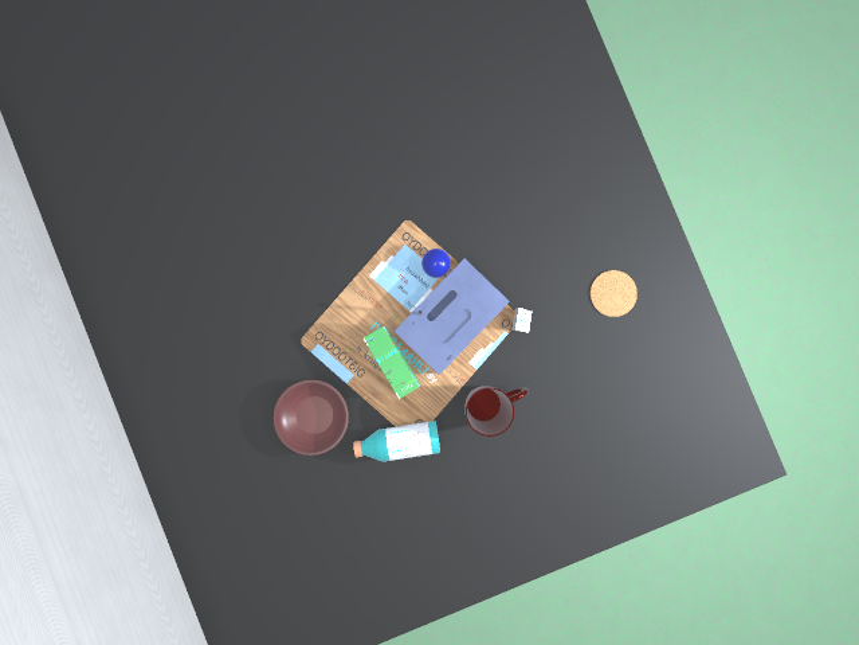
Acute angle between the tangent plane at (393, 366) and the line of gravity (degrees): 90°
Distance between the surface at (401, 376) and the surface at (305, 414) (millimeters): 223 mm
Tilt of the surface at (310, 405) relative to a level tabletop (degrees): 1°
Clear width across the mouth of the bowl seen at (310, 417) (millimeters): 136 mm
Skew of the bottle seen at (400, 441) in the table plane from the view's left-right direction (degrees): 9°
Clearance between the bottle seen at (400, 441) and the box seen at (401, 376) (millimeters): 56 mm
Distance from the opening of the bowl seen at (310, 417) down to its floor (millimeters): 34 mm
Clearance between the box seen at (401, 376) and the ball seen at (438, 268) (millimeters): 129 mm
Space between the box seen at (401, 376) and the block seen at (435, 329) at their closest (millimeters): 11 mm
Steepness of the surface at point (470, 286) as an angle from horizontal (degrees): 0°
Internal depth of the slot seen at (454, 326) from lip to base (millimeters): 5 mm
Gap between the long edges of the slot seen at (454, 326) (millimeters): 23 mm
